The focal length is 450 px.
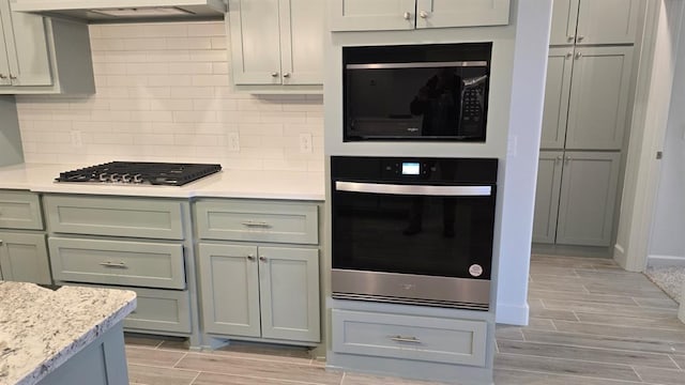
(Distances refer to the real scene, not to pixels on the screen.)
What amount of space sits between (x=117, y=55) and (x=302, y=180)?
1499 mm

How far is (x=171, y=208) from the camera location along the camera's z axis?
233cm

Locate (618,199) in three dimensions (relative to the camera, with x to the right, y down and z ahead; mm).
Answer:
(2339, 59, 3852)

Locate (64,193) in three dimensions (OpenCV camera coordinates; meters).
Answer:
(-1.47, 0.00, 2.40)

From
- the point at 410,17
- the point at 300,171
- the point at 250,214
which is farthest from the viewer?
the point at 300,171

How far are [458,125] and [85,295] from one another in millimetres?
1540

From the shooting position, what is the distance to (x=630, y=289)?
335 cm

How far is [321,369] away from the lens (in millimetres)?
2383

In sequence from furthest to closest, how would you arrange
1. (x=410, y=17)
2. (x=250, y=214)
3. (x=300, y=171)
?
(x=300, y=171)
(x=250, y=214)
(x=410, y=17)

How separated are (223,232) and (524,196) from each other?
1.74 meters

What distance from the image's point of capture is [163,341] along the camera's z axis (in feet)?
8.73

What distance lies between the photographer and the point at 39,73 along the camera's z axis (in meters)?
2.70

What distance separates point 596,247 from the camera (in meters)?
4.00

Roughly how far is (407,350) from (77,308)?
1.64 m

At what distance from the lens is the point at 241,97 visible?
2.87 meters

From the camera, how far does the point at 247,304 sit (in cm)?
242

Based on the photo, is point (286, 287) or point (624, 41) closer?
point (286, 287)

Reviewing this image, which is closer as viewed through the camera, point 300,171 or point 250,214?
point 250,214

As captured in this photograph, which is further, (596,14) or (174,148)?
(596,14)

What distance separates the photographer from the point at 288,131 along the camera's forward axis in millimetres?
2855

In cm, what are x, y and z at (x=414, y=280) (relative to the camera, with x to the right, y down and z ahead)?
(34, 41, 213)

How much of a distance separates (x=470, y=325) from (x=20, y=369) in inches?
71.6

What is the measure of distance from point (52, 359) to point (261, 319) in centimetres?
169
